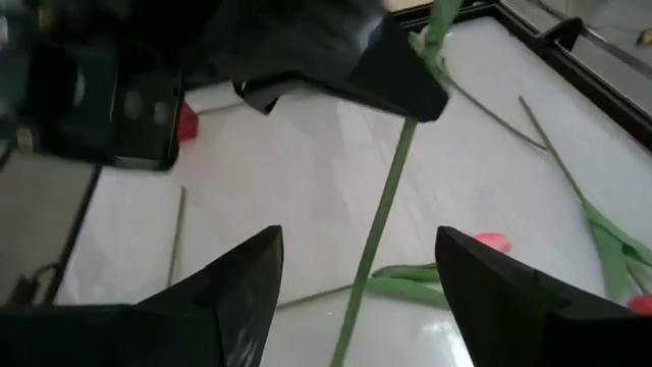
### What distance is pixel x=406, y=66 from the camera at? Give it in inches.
About 4.5 in.

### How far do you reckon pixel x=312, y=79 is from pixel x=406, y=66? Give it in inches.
Somewhere around 1.4 in.

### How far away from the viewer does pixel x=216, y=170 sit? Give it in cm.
It's roughly 47.9 cm from the lens.

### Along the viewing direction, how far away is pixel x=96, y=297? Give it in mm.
It's roughly 378 mm from the lens.

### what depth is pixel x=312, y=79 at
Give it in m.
0.127 m.

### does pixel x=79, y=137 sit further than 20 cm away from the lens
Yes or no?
no

